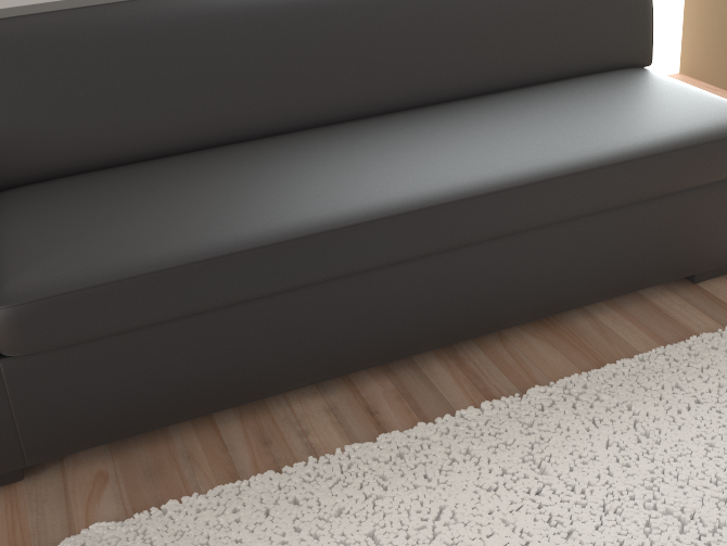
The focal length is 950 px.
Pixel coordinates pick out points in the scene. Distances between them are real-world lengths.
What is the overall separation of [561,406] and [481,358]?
12.0 inches

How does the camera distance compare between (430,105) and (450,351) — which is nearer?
(450,351)

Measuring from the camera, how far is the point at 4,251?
2053 mm

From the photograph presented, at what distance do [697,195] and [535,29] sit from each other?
2.29 feet

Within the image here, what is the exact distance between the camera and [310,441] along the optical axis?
217cm

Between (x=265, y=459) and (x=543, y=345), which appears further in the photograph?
(x=543, y=345)

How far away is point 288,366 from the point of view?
221cm

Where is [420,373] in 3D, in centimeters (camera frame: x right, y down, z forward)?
(14, 25, 237)

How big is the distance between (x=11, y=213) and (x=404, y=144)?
0.96 m

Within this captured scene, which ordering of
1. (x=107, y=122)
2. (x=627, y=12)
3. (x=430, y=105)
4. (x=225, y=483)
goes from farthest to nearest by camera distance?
(x=627, y=12) > (x=430, y=105) > (x=107, y=122) > (x=225, y=483)

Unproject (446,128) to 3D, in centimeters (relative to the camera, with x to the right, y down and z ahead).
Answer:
(22, -38, 251)

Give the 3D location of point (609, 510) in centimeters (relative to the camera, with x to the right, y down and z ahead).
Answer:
(47, 46, 187)

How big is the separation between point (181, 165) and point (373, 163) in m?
0.49

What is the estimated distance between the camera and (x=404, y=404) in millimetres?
2266

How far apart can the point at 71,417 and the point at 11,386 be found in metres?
0.15

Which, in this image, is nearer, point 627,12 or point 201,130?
point 201,130

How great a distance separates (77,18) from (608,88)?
1472mm

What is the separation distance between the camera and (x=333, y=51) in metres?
2.58

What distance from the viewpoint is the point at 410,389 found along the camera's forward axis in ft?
7.60

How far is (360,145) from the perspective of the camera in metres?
2.44

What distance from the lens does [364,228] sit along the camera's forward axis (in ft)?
6.89

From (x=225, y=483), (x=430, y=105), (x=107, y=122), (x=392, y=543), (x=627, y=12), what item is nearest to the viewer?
(x=392, y=543)

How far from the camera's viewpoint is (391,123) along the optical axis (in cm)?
257
